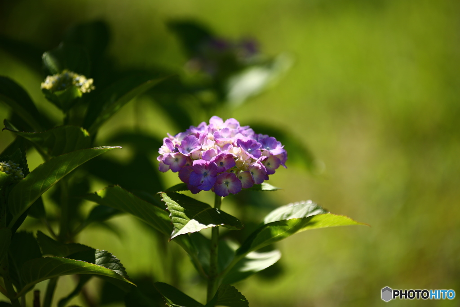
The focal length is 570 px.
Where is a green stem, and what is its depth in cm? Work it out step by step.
Pixel: (213, 256)
Edges: (209, 301), (218, 195)
Span in the image = √((218 − 209)² + (301 − 195)²) = 106 px
Actual span ≈ 10.9 cm
Depth = focal length × actual span / span in the image = 570 × 10.9 / 106 = 58.6 cm
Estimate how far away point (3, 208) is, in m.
0.545
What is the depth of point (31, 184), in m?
0.540
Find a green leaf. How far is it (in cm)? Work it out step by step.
Pixel: (292, 224)
Edges: (236, 251), (364, 224)
Span in the image = √((364 − 236)² + (251 − 224)²) = 131 px
Actual span ≈ 13.0 cm
Depth = focal length × actual span / span in the image = 570 × 13.0 / 131 = 56.6 cm
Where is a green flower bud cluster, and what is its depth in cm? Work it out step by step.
Pixel: (68, 82)
Edges: (42, 82), (92, 82)
Span in the image = 92 − 42 = 50 px
Actual span ≈ 5.3 cm
Depth = focal length × actual span / span in the image = 570 × 5.3 / 50 = 60.4 cm
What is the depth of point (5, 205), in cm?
54.9
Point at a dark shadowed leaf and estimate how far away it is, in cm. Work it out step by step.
Pixel: (68, 268)
Edges: (20, 270), (133, 284)
Span in the image = √((133 − 20)² + (284 − 270)²) = 114 px
Actual span ≈ 10.7 cm
Depth = focal length × actual span / span in the image = 570 × 10.7 / 114 = 53.5 cm
